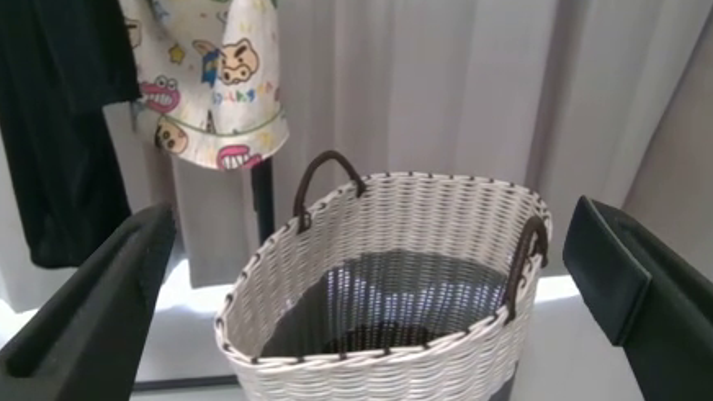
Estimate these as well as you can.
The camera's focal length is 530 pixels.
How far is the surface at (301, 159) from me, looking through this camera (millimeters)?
approx. 1039 millimeters

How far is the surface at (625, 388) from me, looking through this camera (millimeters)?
approx. 1024 millimeters

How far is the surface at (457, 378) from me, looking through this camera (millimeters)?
approx. 539 millimeters

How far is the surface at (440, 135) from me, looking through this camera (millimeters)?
approx. 1066 millimeters

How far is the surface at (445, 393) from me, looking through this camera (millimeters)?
approx. 542 millimeters

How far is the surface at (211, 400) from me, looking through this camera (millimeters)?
approx. 945 millimeters

